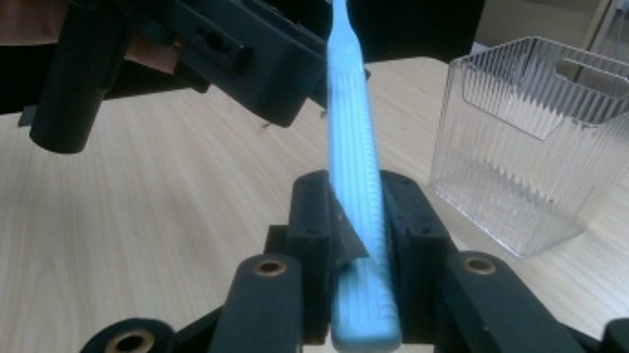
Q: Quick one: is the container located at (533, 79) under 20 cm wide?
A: yes
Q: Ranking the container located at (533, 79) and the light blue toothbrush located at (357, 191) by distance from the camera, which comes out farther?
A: Probably the container.
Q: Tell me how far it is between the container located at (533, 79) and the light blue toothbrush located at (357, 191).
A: They're about 29.6 cm apart.
